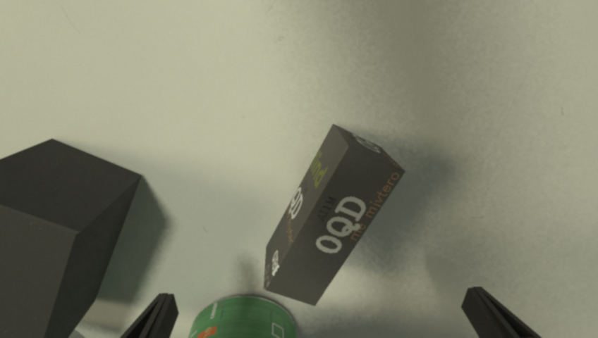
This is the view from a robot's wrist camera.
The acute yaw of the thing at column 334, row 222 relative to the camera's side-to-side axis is 64°.
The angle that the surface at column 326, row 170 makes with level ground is 90°.
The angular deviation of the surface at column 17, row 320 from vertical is 90°.
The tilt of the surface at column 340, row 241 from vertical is 90°.
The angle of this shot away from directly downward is 23°.
